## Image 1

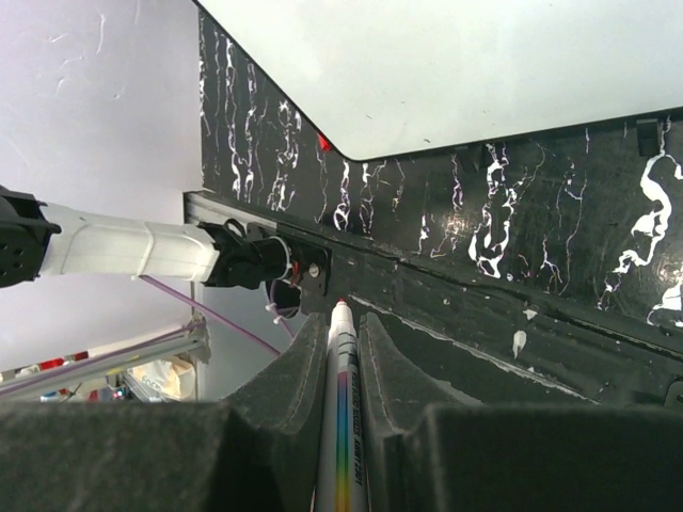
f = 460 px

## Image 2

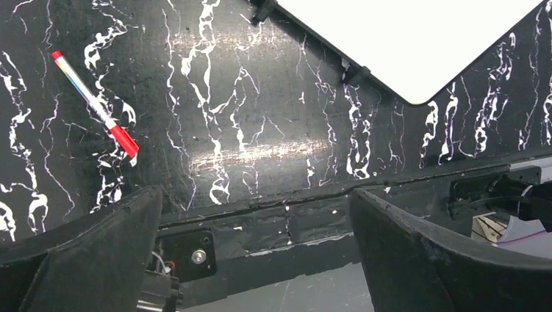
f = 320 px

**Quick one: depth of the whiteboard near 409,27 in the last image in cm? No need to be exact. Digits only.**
40

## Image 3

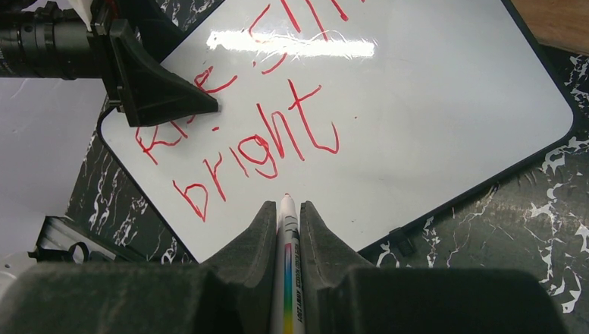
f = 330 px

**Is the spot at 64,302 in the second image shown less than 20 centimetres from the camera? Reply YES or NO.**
YES

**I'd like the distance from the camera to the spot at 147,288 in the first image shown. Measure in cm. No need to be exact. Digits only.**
91

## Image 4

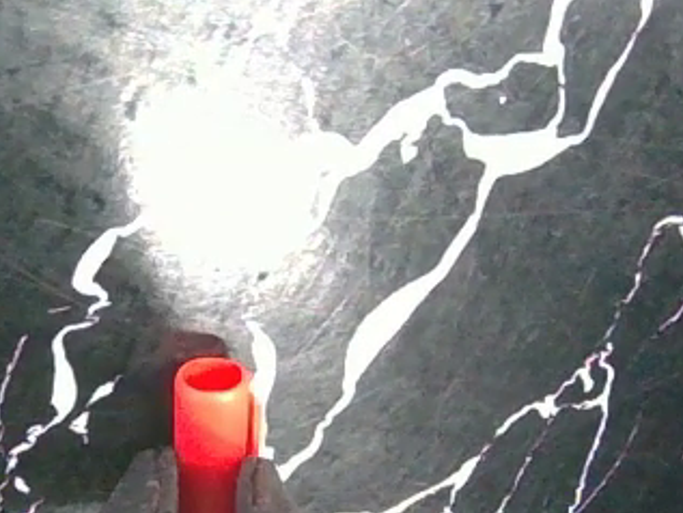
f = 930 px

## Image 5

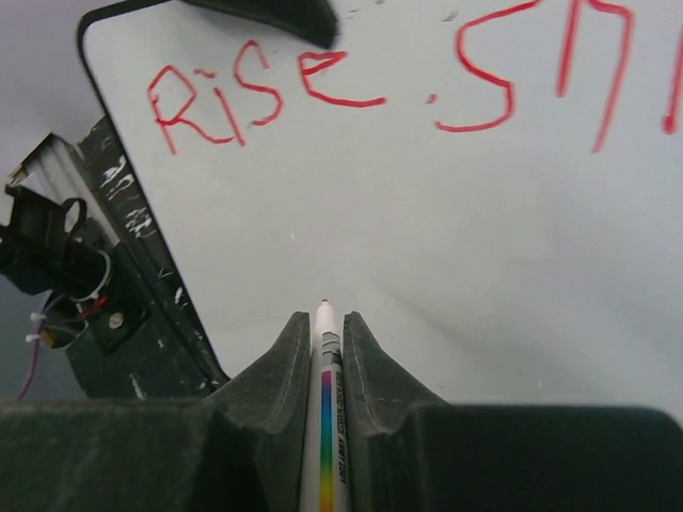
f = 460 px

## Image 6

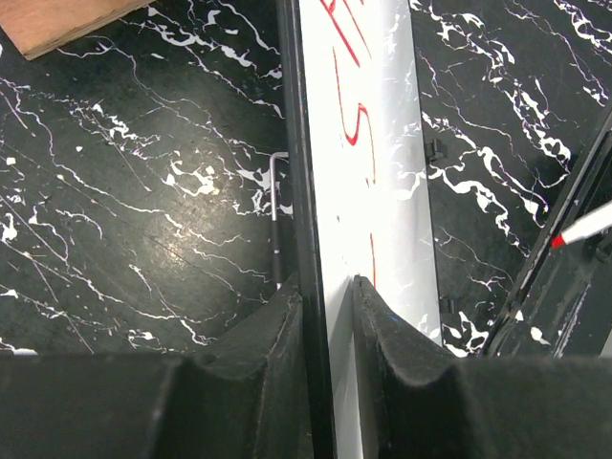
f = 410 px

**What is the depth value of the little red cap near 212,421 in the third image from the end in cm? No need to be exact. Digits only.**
13

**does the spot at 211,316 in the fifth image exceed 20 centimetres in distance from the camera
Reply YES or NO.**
YES

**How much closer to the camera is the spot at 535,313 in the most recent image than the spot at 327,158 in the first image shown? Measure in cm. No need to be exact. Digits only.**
19

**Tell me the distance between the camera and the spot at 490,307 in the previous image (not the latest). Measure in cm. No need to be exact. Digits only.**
27

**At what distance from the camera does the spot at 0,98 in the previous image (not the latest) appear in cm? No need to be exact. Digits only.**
65

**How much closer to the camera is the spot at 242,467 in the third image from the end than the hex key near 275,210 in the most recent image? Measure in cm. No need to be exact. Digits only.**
24

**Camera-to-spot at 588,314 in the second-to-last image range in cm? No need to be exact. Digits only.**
25

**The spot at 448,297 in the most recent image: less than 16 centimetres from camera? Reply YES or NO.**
NO

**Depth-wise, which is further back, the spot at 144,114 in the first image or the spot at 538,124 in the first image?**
spot at 144,114 in the first image

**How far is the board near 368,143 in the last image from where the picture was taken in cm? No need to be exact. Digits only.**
19

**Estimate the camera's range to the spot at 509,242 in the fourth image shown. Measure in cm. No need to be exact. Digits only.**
15

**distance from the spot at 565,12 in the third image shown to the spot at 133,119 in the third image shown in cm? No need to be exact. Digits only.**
44

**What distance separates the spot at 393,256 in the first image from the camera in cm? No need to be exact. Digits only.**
56

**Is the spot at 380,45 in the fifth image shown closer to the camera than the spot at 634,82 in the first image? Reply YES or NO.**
YES

